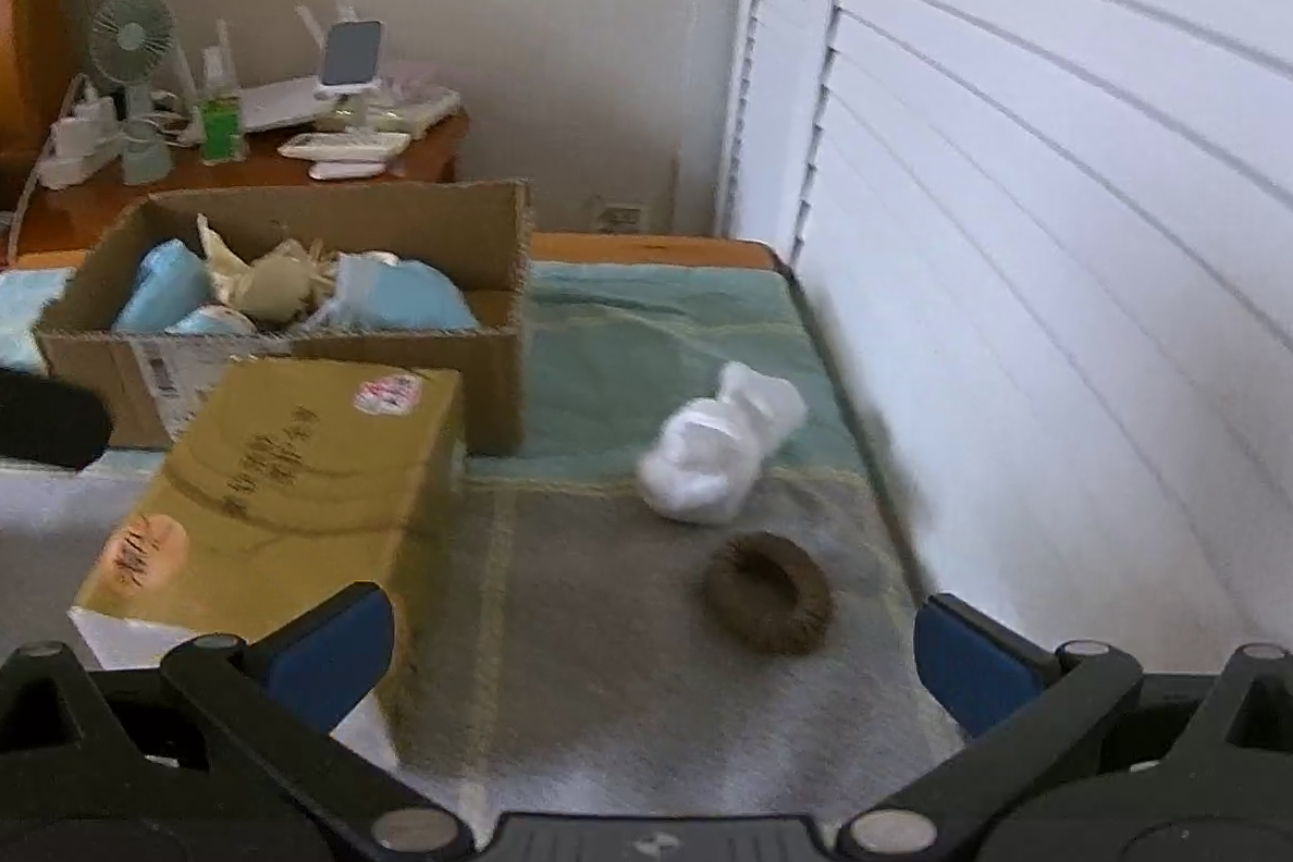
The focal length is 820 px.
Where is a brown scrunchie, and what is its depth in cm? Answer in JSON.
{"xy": [766, 587], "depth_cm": 27.2}
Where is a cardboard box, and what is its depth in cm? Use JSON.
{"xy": [476, 229], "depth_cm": 41.2}
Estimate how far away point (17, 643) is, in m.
0.230
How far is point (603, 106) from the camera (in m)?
0.980
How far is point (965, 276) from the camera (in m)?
0.282
